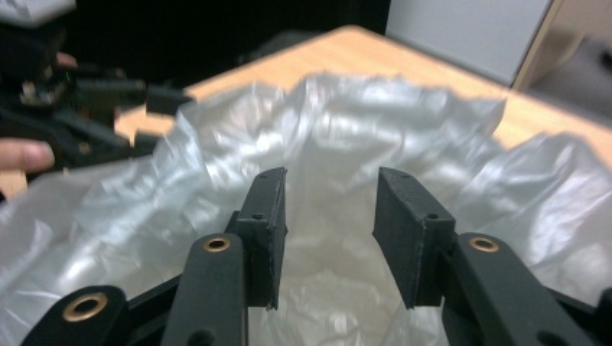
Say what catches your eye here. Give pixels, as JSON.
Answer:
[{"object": "film", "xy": [339, 166]}]

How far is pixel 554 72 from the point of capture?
142.9 cm

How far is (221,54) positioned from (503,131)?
4.301ft

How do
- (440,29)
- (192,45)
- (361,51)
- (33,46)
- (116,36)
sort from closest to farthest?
(33,46) → (361,51) → (116,36) → (192,45) → (440,29)

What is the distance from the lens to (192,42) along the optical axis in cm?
129.2

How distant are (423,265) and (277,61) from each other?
1.553 feet

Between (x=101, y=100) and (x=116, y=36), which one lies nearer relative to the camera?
(x=101, y=100)

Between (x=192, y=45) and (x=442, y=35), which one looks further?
(x=442, y=35)

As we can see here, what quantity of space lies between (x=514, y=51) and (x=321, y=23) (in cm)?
84.5

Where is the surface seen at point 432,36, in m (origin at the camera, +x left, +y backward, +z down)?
(-0.593, -1.460, -0.636)

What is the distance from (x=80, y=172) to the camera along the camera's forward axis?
0.185 meters

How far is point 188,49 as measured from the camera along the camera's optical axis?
1301mm

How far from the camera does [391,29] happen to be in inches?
63.15

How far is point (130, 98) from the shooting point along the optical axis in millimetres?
248

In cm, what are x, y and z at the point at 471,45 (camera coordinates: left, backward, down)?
(-71.9, -135.1, -55.2)

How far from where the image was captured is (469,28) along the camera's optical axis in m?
1.318

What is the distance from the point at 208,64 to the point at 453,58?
3.672ft

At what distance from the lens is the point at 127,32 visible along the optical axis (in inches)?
44.14
